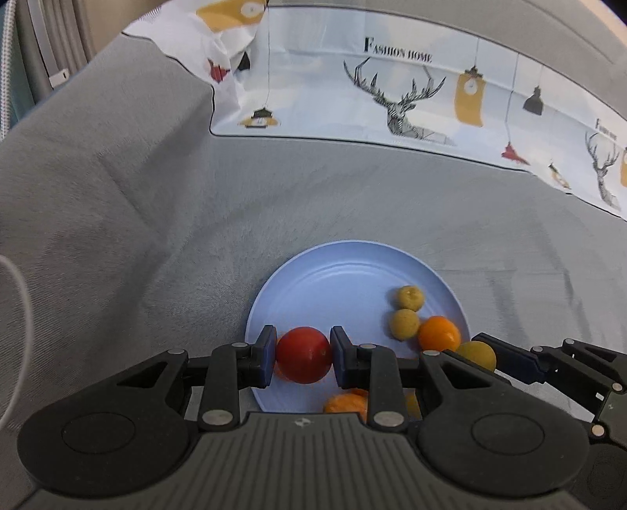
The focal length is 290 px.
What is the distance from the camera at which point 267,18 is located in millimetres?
355

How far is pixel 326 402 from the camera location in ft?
0.649

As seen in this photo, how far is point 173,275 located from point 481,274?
332mm

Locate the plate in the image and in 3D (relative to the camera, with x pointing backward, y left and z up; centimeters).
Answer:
[352, 274], at (-27.2, -4.3, -1.1)

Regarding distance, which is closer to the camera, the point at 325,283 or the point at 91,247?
the point at 91,247

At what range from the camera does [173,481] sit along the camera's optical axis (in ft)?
0.125

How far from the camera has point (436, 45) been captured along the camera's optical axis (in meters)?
0.375

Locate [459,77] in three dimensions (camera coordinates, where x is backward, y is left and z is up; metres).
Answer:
(-0.410, -0.287, 0.347)

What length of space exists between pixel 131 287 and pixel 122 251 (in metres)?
0.033

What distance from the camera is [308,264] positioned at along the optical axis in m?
0.262

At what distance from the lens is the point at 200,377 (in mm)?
92

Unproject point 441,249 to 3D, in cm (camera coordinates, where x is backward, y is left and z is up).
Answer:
(-31.1, -15.6, 1.5)

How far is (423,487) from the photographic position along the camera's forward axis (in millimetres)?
38

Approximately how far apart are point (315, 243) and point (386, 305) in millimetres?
96

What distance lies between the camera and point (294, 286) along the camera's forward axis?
0.256 m

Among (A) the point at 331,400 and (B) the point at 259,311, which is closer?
(A) the point at 331,400

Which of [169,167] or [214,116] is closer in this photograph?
[169,167]

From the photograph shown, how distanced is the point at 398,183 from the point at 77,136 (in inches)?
14.19
